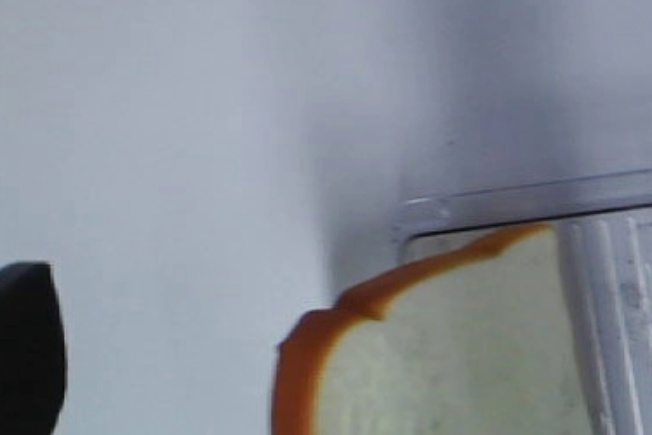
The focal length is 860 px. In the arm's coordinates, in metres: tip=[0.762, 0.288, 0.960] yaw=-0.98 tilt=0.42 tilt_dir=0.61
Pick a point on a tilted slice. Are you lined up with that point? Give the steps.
Tilted slice: pixel (454, 409)
Going straight down, the gripper lands at: (398, 199)
Offset right in the picture ~ 0.018 m
Offset up in the picture ~ -0.061 m
Picture right, in the arm's axes = (cos(yaw), sin(yaw)) = (cos(-0.98), sin(-0.98)) = (0.557, -0.830)
Picture up, in the arm's axes = (-sin(yaw), cos(yaw)) = (0.830, 0.557)
Move = offset right * picture right + offset up * picture up = 0.018 * (0.557, -0.830) + (-0.061) * (0.830, 0.557) = (-0.041, -0.049) m
Goal = tip + move = (0.762, 0.288) + (-0.041, -0.049) = (0.721, 0.239) m
Length of the move = sqrt((-0.041)**2 + (-0.049)**2) = 0.064 m
Lined up (within 0.02 m)? 0.064 >= 0.02, so no
